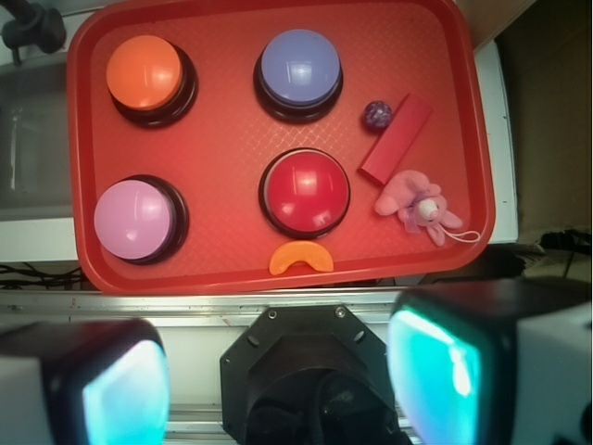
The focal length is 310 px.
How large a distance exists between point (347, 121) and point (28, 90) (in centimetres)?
35.4

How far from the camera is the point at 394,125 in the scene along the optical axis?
0.948 ft

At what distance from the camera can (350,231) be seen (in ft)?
0.979

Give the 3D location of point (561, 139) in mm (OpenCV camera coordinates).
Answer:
(258, -80, 256)

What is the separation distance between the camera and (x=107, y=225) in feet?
0.889

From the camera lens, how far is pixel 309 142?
11.86 inches

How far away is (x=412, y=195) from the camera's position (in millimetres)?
280

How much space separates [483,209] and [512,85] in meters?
0.140

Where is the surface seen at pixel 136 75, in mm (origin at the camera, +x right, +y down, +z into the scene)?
(-132, -138, 270)

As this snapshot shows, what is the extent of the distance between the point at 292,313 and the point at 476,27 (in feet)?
1.112

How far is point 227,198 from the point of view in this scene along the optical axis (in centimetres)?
30.0

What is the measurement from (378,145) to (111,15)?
0.305m

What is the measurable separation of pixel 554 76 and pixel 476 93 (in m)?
0.070

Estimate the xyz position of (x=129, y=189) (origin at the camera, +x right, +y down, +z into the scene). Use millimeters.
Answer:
(-137, -34, 271)

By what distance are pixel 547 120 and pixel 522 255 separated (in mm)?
139

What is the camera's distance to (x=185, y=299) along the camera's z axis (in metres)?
0.292

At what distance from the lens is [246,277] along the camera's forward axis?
0.960ft

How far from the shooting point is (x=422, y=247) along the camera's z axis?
0.299m
